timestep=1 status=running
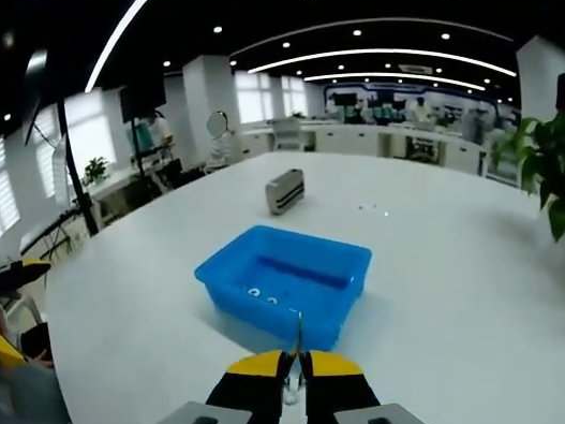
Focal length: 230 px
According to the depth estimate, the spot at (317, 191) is 0.57 metres from the camera.
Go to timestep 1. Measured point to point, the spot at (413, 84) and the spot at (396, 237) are 6.01 metres apart.
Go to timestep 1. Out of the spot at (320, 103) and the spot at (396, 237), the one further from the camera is the spot at (320, 103).
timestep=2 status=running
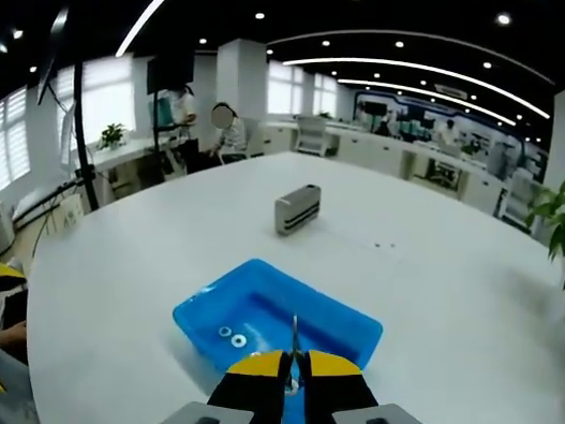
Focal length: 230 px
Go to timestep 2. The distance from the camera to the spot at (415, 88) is 4.40 metres.
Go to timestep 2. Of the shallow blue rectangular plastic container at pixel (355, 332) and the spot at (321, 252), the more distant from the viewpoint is the spot at (321, 252).
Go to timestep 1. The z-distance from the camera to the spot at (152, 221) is 0.54 metres.
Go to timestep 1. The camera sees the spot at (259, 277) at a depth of 0.29 metres.
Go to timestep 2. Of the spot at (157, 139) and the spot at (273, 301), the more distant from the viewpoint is the spot at (157, 139).
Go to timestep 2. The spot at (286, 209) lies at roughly 0.39 metres from the camera.
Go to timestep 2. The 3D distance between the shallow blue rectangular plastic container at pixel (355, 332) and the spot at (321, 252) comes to 0.19 metres.
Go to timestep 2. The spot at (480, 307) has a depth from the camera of 0.23 metres.
